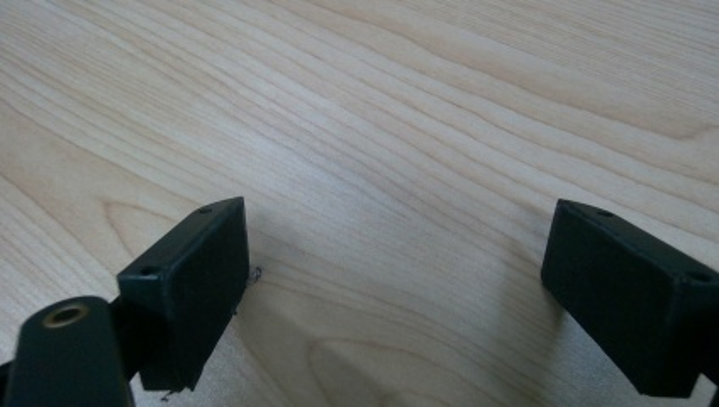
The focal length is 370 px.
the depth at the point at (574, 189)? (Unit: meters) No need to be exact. 0.12 meters
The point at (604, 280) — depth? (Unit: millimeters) 72 millimeters
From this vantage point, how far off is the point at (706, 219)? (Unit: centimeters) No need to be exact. 11 centimeters
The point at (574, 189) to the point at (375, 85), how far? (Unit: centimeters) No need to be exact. 8 centimeters
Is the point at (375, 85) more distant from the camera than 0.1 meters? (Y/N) Y
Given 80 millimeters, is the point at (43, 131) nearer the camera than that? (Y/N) N
